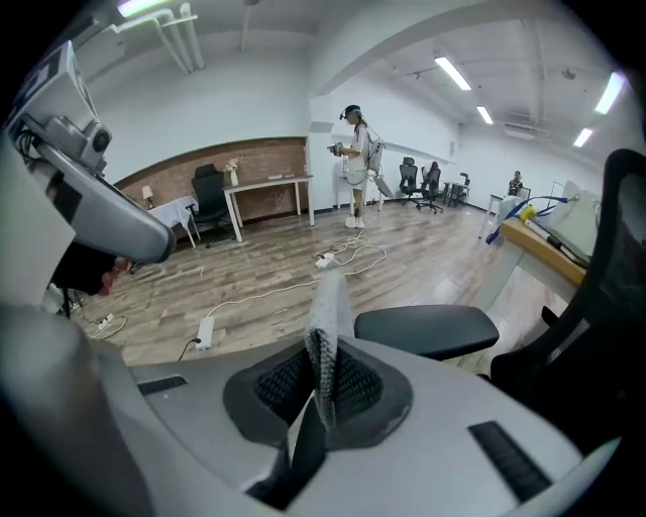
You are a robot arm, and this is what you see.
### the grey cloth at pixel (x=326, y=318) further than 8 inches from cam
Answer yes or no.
No

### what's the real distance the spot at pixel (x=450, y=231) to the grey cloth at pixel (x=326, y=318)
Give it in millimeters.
2966 millimeters

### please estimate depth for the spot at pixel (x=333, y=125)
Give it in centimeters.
221.6 centimeters

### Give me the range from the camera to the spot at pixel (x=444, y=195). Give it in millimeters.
3754 millimeters

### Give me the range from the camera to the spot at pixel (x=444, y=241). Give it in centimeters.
180.7 centimeters

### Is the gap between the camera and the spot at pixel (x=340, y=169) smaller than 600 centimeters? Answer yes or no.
Yes

